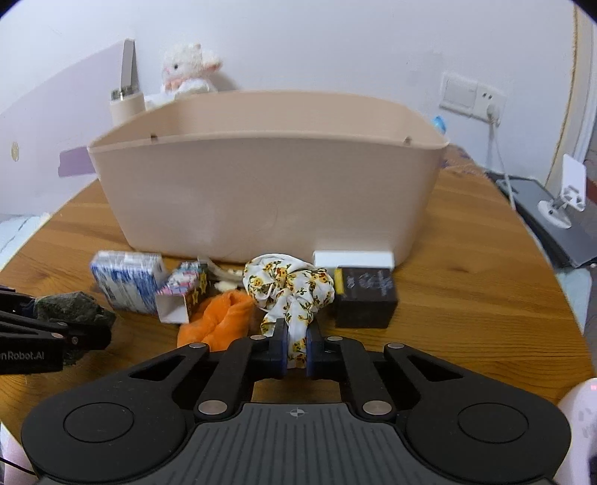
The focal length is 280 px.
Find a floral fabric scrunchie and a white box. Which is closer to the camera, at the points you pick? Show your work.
Floral fabric scrunchie: pixel (287, 285), depth ~ 14.6 cm
White box: pixel (353, 257), depth ~ 19.9 cm
Compare the depths: 14.6 < 19.9
Answer: floral fabric scrunchie
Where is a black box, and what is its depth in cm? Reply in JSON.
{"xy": [363, 296], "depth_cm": 17.5}
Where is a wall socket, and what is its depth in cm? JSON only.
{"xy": [472, 95], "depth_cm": 45.9}
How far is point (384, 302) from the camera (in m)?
0.173
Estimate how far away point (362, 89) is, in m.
0.522
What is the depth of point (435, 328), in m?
0.189
